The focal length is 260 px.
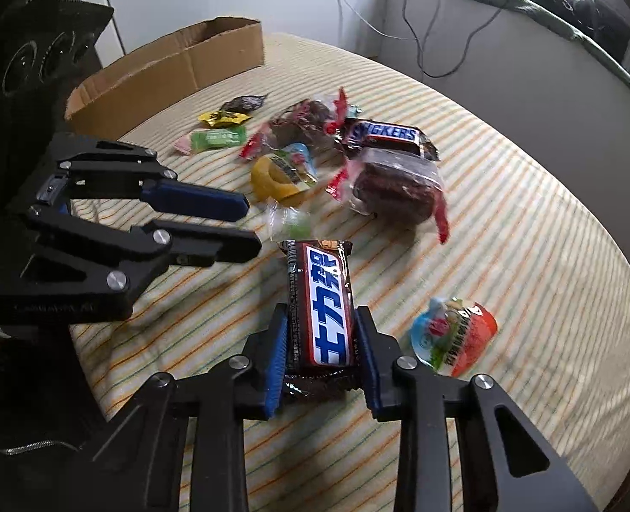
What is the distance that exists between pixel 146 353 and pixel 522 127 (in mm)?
697

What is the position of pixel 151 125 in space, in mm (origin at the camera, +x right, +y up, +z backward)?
(-177, 138, -216)

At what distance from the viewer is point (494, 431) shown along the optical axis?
4.5cm

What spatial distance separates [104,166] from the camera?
0.096 meters

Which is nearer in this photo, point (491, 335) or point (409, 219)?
point (491, 335)

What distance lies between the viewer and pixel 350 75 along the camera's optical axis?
248 millimetres

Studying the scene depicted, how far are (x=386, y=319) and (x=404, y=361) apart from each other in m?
0.050

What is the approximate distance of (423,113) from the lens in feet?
0.695

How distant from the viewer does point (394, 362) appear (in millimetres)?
79

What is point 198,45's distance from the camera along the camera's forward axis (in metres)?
0.191

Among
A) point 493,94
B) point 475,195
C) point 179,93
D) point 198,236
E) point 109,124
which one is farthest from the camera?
point 493,94

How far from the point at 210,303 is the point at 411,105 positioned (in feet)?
0.813

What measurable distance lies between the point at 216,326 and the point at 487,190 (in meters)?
0.208

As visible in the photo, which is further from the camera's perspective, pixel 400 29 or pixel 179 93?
pixel 400 29

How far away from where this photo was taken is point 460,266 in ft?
0.461

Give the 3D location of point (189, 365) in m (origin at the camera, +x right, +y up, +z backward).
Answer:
(-0.064, -0.057, -0.115)

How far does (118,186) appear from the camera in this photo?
107mm

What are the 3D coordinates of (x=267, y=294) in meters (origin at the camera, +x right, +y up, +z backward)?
(-0.025, -0.020, -0.134)

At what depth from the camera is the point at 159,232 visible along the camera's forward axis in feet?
0.292

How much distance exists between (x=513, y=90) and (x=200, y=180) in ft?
1.995

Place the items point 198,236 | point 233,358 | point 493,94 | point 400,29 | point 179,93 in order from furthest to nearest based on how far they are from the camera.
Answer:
point 400,29
point 493,94
point 179,93
point 198,236
point 233,358

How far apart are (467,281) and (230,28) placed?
44.1 cm
